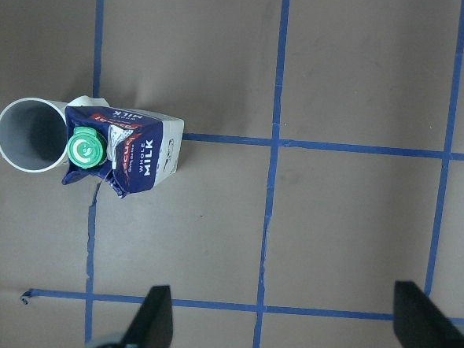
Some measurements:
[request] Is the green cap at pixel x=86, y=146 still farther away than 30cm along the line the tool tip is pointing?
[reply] no
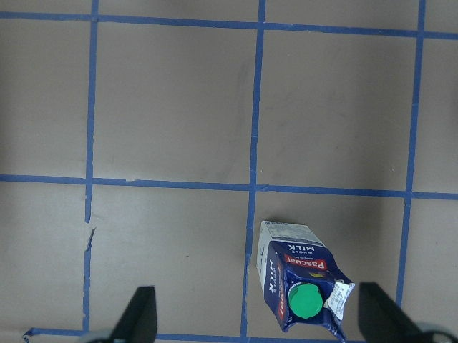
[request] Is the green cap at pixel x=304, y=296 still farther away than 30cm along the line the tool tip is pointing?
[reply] no
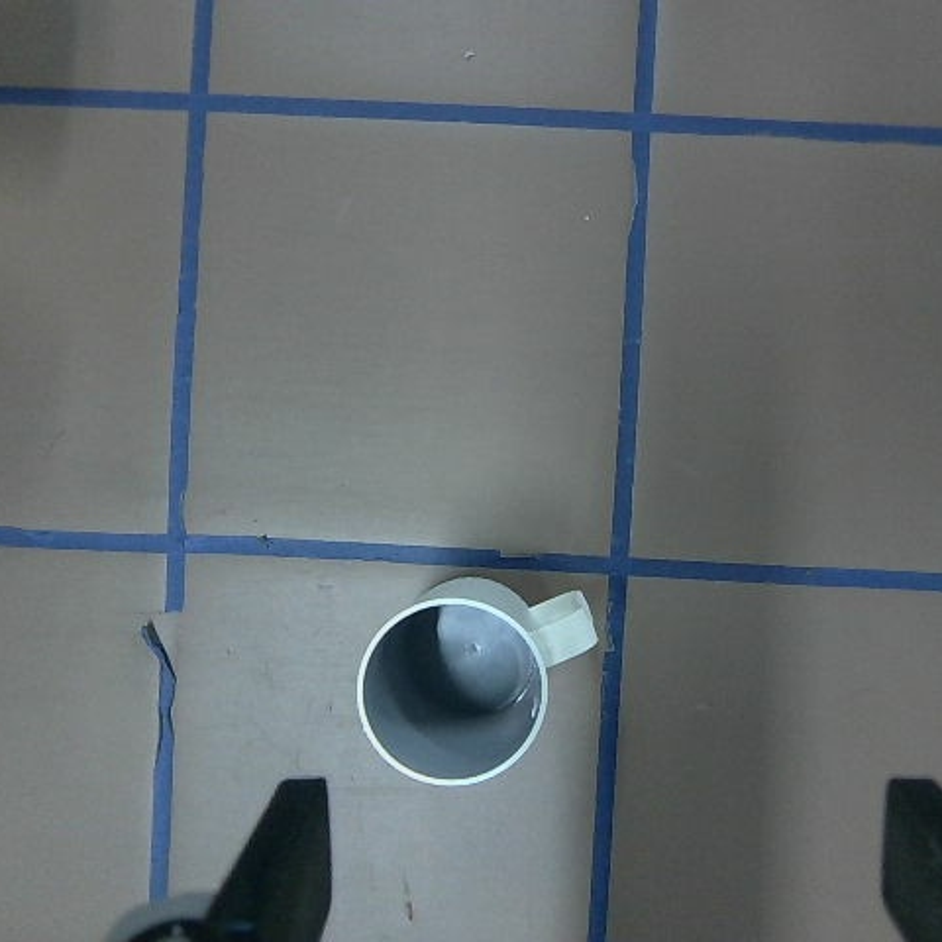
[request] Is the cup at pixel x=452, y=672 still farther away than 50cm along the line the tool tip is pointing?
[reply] no
